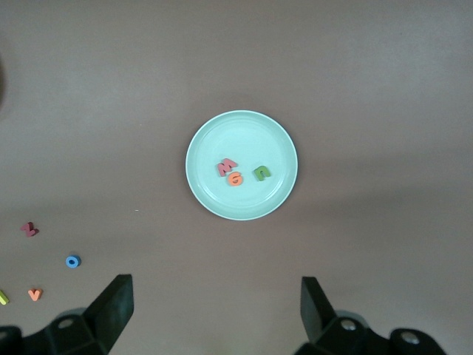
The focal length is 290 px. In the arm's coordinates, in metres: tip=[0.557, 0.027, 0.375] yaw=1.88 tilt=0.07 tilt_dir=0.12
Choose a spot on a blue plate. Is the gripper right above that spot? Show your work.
Blue plate: pixel (248, 138)
Where the gripper would land: (233, 174)
Offset right in the image ≈ 0.029 m
Offset up in the image ≈ 0.063 m
Image right, in the arm's axes = (cos(yaw), sin(yaw)) = (cos(1.88), sin(1.88)) = (-0.304, 0.953)
Image up, in the arm's axes = (-sin(yaw), cos(yaw)) = (-0.953, -0.304)
Move = offset right × image right + offset up × image up = 0.029 × (-0.304, 0.953) + 0.063 × (-0.953, -0.304) = (-0.069, 0.008) m
Goal = tip + move = (0.557, 0.027) + (-0.069, 0.008) = (0.488, 0.035) m
Length of the move = √((-0.069)² + 0.008²) = 0.069 m
Lined up (within 0.02 m)? 0.069 ≥ 0.02, so no
